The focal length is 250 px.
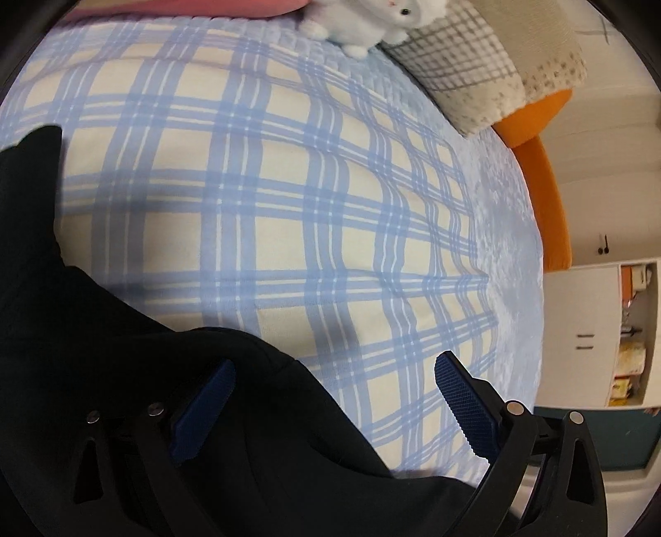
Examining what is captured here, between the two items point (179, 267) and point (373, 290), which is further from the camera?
point (373, 290)

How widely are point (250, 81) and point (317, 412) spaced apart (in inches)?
9.67

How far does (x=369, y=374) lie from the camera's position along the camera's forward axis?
0.181m

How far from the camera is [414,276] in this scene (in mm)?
231

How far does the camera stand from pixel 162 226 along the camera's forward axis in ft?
0.358

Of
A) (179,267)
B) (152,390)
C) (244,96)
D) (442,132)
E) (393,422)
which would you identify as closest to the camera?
(152,390)

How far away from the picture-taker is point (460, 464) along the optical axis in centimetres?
27.1

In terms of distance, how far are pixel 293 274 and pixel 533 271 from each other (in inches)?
30.82

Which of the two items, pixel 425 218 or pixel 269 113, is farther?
pixel 425 218

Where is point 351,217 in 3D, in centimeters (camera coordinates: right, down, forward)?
(1.5, -5.2, 19.0)

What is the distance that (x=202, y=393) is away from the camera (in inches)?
2.99

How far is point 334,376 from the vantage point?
0.162 m

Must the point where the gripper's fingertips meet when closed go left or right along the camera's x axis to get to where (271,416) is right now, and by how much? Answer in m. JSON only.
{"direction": "left", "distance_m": 0.036}

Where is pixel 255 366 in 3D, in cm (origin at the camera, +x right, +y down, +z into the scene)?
(-4.1, 4.4, 12.7)

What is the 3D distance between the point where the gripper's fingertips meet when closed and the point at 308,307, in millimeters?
37

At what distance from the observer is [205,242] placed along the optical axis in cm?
12.2

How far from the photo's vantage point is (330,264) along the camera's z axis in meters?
0.172

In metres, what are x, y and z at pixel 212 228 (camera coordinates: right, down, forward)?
(-0.065, -0.031, 0.126)

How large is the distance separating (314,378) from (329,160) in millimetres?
159

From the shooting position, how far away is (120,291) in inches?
3.70

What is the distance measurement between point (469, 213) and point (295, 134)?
32.0cm

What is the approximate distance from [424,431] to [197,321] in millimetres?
232

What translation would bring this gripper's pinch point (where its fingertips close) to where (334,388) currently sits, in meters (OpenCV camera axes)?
(0.002, 0.035, 0.030)

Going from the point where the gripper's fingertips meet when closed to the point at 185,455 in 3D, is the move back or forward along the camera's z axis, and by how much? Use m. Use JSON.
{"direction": "back", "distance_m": 0.075}

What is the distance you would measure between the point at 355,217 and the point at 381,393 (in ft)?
0.459

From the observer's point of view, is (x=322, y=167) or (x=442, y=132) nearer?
(x=322, y=167)

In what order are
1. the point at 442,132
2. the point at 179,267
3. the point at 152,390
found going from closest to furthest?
the point at 152,390 < the point at 179,267 < the point at 442,132
